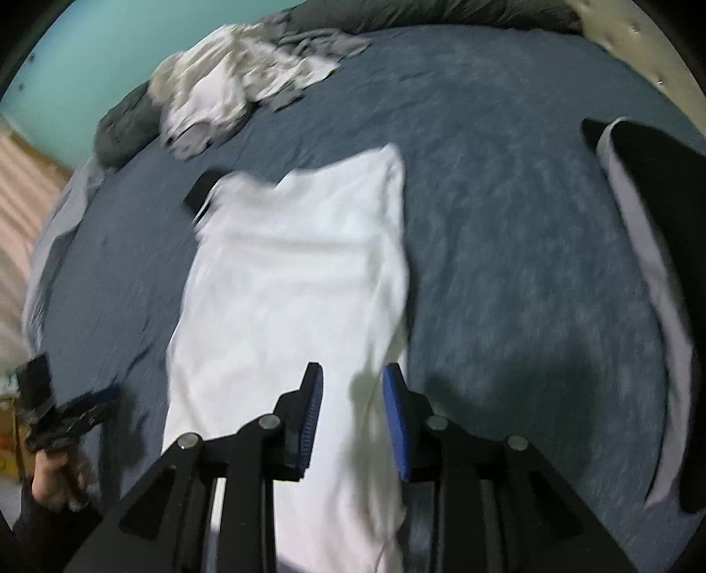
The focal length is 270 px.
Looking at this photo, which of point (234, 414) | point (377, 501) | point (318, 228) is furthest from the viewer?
point (318, 228)

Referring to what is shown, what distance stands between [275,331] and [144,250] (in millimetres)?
315

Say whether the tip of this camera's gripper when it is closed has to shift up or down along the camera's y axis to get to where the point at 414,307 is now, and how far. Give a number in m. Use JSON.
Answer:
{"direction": "up", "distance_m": 0.035}

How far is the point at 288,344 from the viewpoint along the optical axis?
178 mm

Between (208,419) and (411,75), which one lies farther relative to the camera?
(411,75)

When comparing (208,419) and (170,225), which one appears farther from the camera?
(170,225)

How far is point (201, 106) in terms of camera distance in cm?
36.0

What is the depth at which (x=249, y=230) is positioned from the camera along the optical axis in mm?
229

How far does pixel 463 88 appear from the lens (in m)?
0.24

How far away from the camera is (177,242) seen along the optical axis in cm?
29.3

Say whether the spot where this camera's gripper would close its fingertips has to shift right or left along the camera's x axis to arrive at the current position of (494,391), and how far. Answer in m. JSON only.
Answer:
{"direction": "right", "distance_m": 0.079}

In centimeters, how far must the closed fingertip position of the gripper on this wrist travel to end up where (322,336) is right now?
5.1

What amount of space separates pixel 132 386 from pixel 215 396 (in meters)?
0.19

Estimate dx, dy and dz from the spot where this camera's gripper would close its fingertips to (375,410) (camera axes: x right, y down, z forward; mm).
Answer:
(13, 22, 15)

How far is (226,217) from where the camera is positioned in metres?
0.23

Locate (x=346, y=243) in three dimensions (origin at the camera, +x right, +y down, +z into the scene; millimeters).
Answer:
(-3, -45, 195)

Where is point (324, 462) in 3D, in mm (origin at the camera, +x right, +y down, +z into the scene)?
(-15, 91, 140)

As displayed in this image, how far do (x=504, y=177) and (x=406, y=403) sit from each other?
0.20m

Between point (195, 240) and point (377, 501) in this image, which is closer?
point (377, 501)

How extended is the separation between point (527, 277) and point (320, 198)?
0.17 meters

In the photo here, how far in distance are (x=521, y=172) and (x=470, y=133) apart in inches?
2.77

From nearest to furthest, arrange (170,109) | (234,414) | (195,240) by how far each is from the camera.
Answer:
1. (234,414)
2. (195,240)
3. (170,109)

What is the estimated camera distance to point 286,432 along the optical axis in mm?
74

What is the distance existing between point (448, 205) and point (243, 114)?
16.23 inches

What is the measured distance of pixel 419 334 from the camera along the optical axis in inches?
6.32

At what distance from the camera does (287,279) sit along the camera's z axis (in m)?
0.20

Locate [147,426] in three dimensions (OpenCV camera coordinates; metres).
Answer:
(-0.220, 0.131, 0.215)
